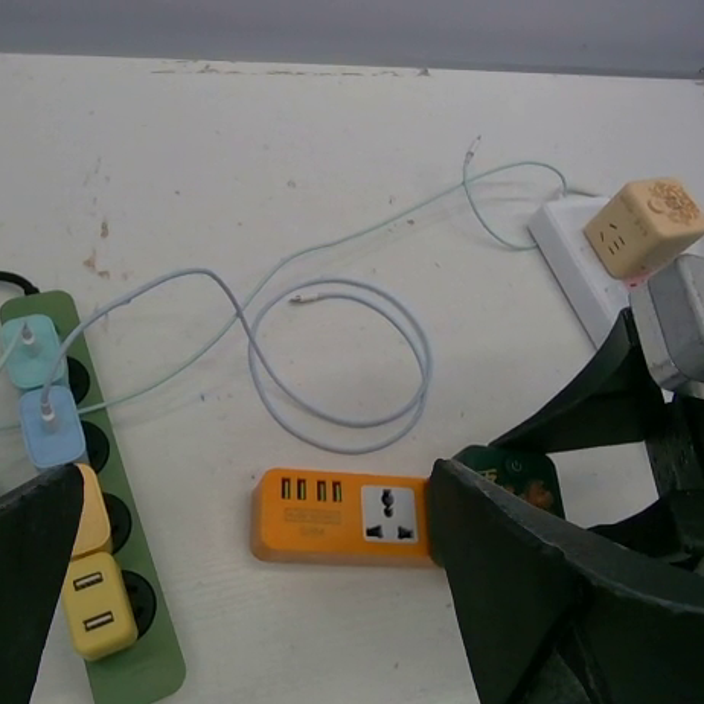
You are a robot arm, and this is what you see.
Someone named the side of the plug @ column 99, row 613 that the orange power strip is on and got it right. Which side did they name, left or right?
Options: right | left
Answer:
right
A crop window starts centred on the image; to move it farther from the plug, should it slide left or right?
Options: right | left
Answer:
right
